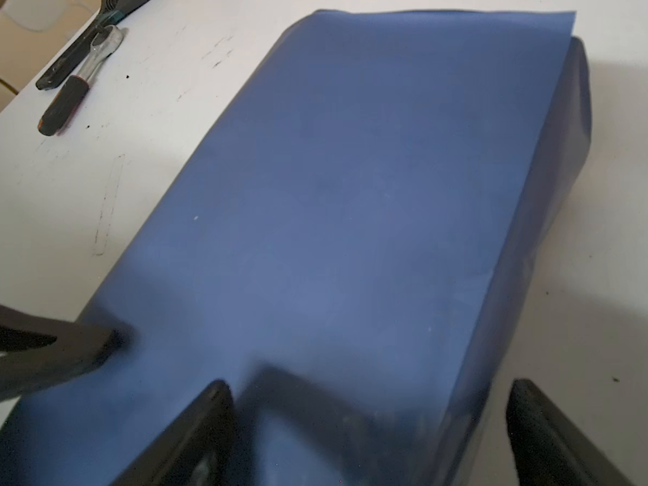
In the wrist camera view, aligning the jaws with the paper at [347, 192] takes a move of 6 millimetres left and 36 millimetres up.
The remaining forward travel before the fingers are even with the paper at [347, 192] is 41 millimetres.
